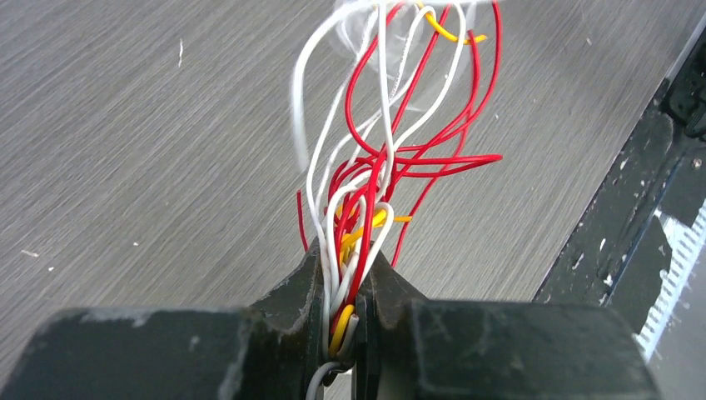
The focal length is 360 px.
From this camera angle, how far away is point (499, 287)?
1.052 feet

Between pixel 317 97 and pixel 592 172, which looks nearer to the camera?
pixel 317 97

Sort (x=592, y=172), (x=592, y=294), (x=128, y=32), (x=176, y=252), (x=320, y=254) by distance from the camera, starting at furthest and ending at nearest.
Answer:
(x=592, y=172) → (x=592, y=294) → (x=128, y=32) → (x=176, y=252) → (x=320, y=254)

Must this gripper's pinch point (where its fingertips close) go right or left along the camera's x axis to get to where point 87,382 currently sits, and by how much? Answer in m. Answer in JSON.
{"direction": "left", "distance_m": 0.019}

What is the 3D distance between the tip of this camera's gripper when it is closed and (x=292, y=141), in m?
0.177

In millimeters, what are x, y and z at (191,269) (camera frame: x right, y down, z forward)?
(-122, 52, 271)

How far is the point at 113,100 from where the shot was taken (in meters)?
0.281

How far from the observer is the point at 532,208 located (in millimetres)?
342

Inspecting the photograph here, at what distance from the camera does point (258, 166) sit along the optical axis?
0.296 meters

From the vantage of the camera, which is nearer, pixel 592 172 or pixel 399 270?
pixel 399 270

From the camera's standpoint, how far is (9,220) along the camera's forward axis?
0.827 feet

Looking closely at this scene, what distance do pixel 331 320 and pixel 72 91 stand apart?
0.298 metres

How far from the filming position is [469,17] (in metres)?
0.367

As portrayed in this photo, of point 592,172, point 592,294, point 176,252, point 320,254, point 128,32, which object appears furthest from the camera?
point 592,172

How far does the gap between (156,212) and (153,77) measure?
4.41 inches

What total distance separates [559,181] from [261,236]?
290 mm

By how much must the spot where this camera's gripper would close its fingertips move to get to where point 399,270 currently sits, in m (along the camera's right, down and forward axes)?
(0.042, 0.041, 0.155)

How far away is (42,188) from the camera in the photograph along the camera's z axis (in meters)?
0.260

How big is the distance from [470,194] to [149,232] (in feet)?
0.889

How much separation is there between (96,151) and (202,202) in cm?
8.8

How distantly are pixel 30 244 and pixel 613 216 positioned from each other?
503 mm

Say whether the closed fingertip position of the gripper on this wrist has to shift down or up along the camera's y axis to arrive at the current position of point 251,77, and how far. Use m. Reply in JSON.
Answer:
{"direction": "up", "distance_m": 0.124}

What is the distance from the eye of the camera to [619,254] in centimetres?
35.3

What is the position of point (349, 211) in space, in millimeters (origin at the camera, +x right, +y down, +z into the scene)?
(-1, 4, 121)

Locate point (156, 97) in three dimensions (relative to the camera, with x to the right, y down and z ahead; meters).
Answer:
(-0.159, -0.083, 0.288)

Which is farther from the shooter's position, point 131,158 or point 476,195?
point 476,195

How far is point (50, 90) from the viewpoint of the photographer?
0.272m
